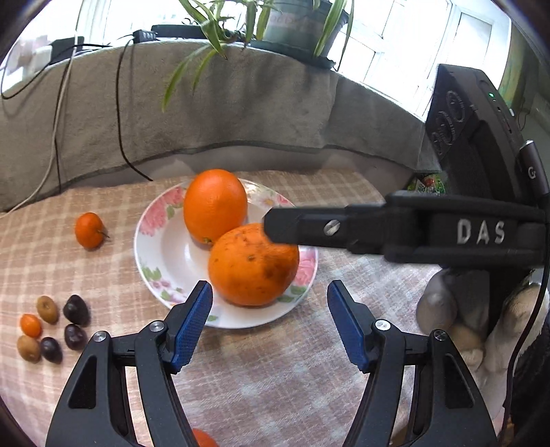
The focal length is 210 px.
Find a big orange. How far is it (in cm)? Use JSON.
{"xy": [215, 202], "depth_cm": 18.2}
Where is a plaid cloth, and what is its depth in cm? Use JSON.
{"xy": [281, 382], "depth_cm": 14.1}
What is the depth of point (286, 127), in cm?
29.5
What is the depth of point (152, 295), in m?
0.166
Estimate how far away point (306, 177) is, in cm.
36.7
